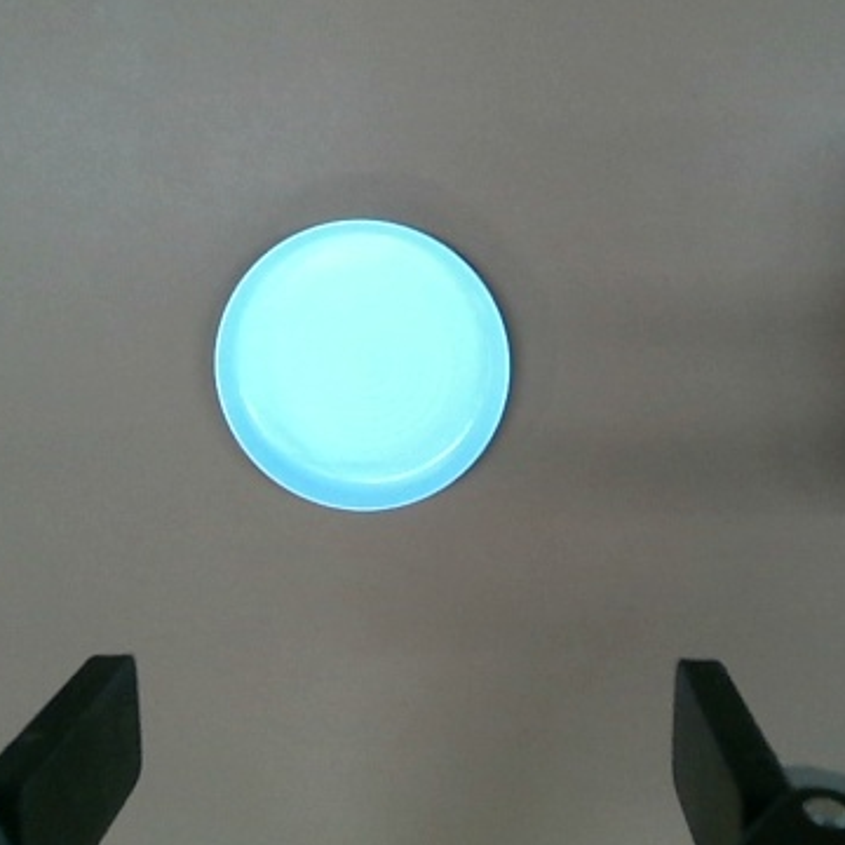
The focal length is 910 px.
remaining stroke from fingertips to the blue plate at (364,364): 0.43 metres
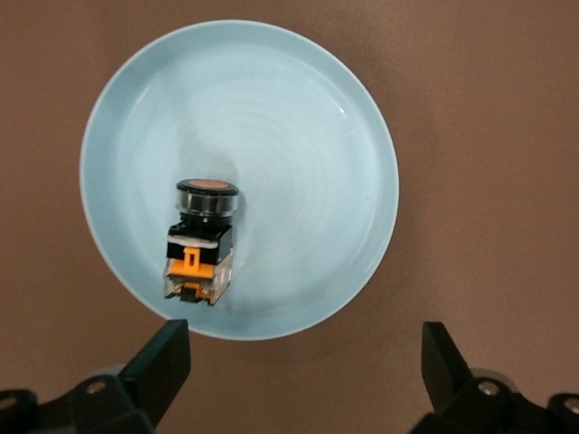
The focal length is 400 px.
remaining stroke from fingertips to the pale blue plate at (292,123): 0.08 metres
